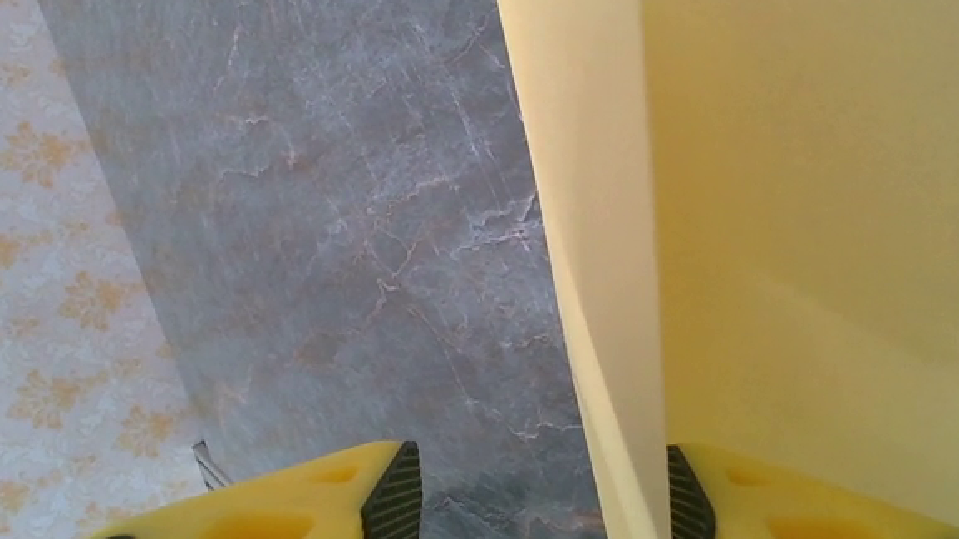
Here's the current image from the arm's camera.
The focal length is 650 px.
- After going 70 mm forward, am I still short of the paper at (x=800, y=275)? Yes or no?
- no
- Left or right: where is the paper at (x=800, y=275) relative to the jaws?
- right
